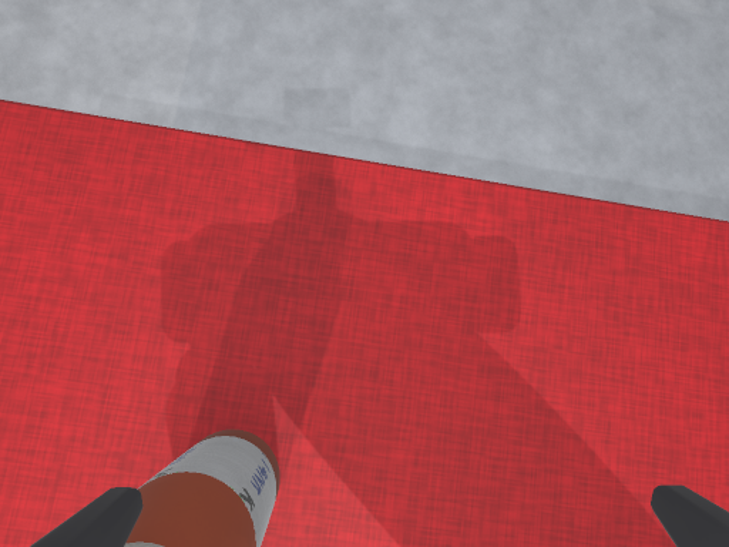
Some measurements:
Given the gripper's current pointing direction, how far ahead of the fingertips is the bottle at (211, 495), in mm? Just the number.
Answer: 34
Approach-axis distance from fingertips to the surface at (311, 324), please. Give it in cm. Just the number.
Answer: 12.6
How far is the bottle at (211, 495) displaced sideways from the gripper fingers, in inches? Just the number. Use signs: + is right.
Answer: -1.8
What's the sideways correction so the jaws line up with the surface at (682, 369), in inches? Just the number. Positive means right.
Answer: +5.8
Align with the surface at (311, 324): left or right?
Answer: left
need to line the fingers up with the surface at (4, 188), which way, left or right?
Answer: left
